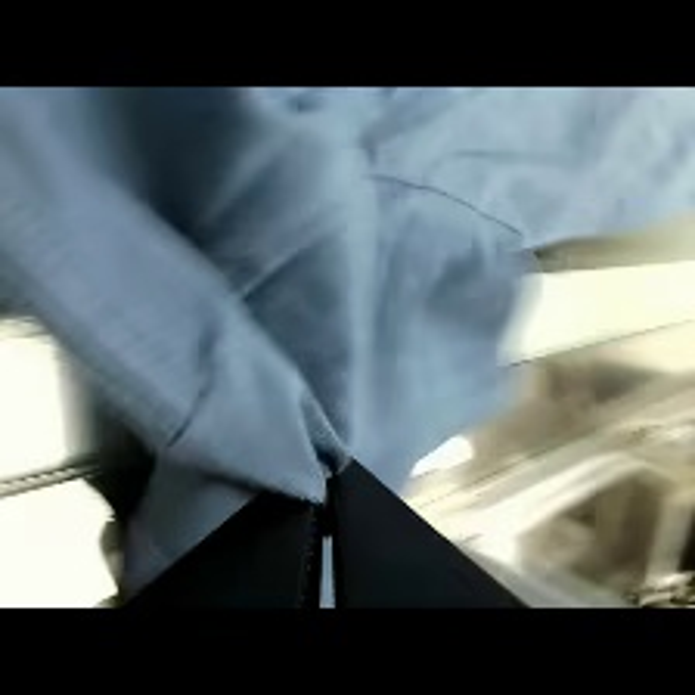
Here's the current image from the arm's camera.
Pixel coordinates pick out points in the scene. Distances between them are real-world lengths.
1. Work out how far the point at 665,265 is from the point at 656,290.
0.6 in.
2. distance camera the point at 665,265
17.2 in.
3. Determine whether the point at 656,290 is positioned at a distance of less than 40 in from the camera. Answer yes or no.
Yes.
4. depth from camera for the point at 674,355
19.1 in.
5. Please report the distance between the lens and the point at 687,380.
19.9 in.
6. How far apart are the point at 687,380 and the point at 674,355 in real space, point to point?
1.3 in.
